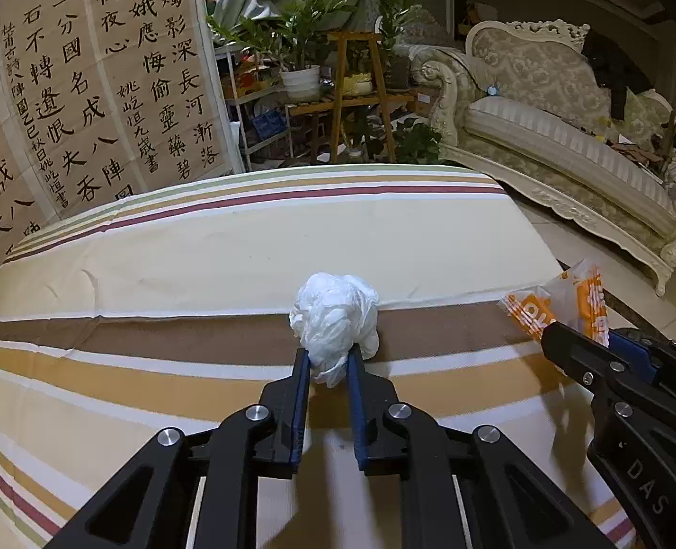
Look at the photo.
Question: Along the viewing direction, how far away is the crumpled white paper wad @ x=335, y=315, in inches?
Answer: Approximately 4.4 in

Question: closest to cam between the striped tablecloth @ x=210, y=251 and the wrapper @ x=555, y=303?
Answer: The wrapper

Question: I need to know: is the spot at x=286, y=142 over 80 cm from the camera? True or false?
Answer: True

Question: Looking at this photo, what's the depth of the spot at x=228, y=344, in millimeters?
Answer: Approximately 144 mm

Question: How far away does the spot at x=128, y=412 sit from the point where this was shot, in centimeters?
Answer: Approximately 11.3 cm

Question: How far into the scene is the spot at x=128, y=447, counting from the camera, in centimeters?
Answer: Approximately 9.9 cm

